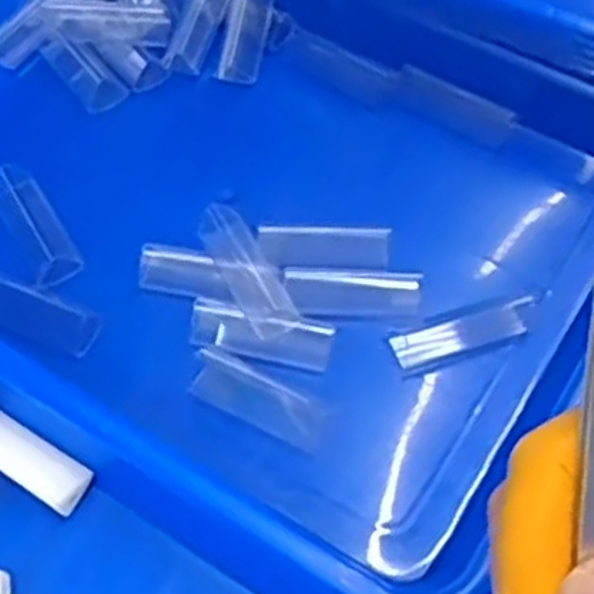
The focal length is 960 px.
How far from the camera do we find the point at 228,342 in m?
0.368

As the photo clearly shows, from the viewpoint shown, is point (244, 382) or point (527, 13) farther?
point (527, 13)

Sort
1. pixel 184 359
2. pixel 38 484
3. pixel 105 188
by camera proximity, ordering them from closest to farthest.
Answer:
1. pixel 38 484
2. pixel 184 359
3. pixel 105 188

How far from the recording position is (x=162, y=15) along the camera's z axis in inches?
17.44

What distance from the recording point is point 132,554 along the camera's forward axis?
33.2 cm

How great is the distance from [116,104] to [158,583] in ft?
0.720

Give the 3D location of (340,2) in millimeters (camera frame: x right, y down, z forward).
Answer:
(20, -138, 452)

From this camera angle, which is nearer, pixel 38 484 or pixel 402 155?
pixel 38 484

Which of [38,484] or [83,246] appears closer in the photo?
[38,484]

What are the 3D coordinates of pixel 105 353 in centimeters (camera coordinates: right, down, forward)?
(-7.4, 2.2, 36.7)

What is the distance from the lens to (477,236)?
1.374ft

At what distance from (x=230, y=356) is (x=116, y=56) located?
166 millimetres

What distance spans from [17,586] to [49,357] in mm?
86

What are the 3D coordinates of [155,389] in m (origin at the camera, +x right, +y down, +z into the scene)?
(-0.053, 0.035, 0.360)

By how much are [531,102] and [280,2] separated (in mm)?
126

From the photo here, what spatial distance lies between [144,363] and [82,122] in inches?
5.12

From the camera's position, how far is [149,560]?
331mm

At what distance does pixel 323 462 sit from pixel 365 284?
7.9 centimetres

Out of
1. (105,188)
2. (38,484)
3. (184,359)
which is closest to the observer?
(38,484)

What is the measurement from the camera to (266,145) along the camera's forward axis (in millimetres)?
436

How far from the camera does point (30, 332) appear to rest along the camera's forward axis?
0.365 metres

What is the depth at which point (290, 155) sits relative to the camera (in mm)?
436

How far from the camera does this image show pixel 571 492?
0.630 ft
